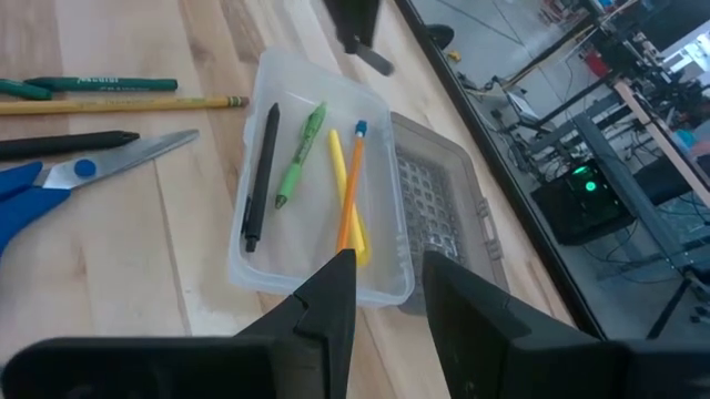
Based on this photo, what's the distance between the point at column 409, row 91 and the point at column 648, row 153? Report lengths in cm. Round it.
About 311cm.

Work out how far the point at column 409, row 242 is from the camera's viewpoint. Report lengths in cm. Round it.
About 34cm.

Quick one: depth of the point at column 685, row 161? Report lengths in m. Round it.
About 2.36m.

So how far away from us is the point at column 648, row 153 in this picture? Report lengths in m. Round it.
About 2.73m.

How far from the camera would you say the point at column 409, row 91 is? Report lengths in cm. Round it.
About 51cm.

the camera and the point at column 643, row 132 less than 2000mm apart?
No.

